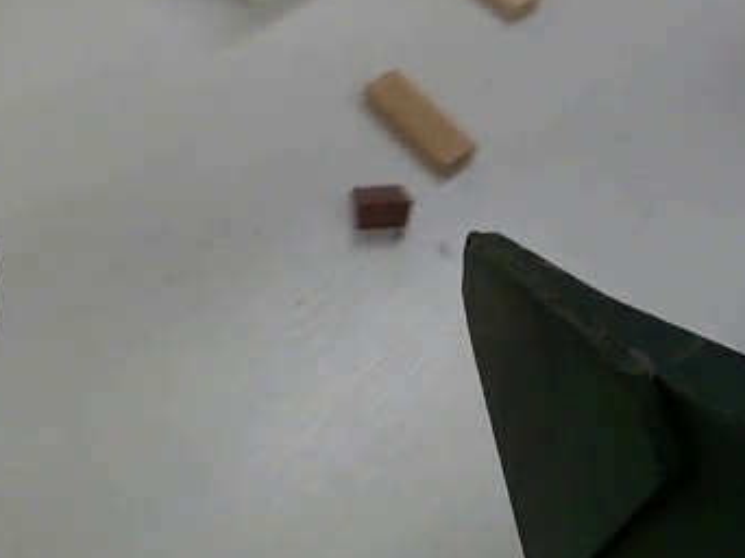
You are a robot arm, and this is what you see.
Q: my fingertips and the small dark reddish-brown wooden block seen at 382,203, less than 54cm apart? Yes or no?
A: yes
Q: How far are the gripper fingertips from the small tan block seen at 438,142? In cm, please. Reply in plain English.
A: 37.3cm, roughly.
